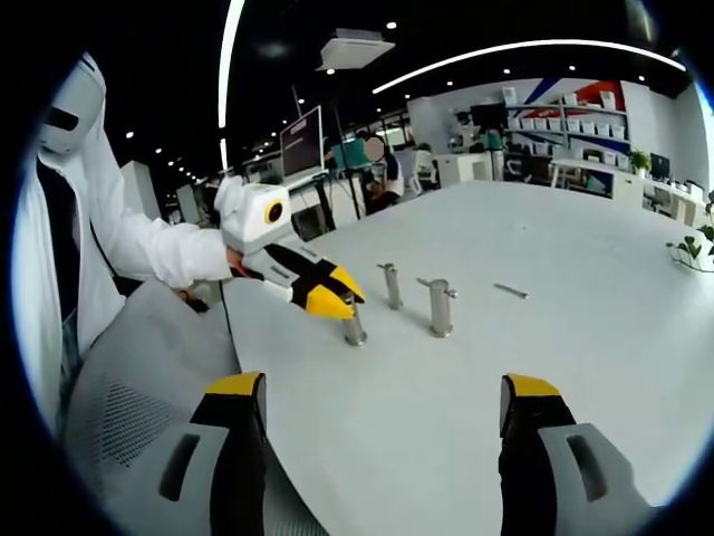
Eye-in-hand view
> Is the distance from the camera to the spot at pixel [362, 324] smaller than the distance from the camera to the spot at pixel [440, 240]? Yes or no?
yes
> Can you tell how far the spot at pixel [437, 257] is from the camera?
0.42 m
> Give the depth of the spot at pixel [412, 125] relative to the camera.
4.92 m
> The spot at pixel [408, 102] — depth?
4.73 m
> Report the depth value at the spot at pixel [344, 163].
1.93 m
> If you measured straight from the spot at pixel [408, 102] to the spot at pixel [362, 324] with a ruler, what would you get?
6.26 m
